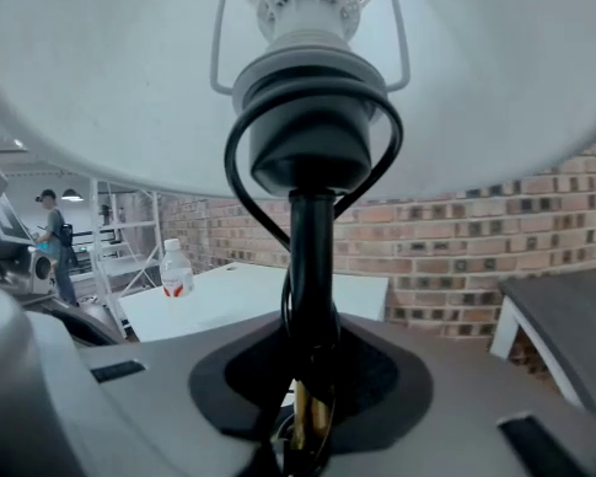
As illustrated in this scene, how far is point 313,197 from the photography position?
0.074 metres

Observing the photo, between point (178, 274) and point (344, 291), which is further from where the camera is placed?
point (344, 291)

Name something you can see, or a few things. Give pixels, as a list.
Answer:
- person (54,228)

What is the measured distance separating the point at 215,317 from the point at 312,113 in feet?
1.792

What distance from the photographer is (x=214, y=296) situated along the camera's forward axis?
23.96 inches

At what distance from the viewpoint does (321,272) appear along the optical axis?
81mm

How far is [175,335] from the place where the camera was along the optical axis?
0.389 metres

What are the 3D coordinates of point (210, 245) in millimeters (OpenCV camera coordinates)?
(-572, 52, 1167)

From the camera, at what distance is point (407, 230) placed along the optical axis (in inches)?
21.56

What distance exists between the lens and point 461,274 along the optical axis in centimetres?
47.3

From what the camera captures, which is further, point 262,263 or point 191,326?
point 262,263

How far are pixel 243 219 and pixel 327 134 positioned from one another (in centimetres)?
93.5

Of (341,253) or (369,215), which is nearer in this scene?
(369,215)

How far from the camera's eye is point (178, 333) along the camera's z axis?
397 mm

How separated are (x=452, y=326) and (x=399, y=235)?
0.394 m

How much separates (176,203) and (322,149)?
169.9cm

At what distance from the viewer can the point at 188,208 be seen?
4.180 feet

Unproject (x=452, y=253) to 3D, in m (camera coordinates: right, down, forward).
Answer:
(0.490, 0.062, 0.479)
